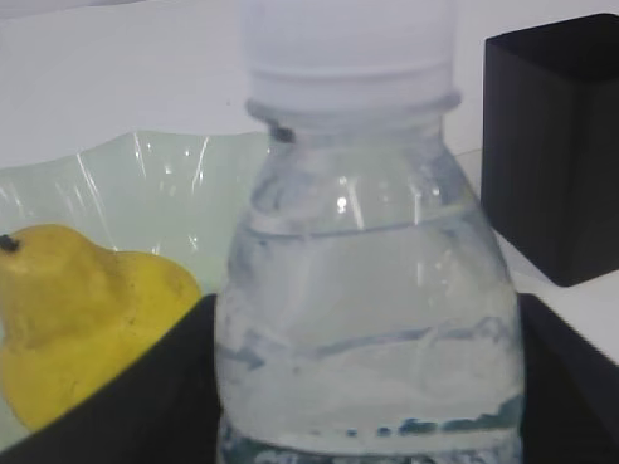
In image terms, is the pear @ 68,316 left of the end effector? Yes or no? yes
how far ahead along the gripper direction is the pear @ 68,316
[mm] roughly 69 millimetres
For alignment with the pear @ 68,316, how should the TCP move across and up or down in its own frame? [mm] 96 millimetres left, 41 millimetres down
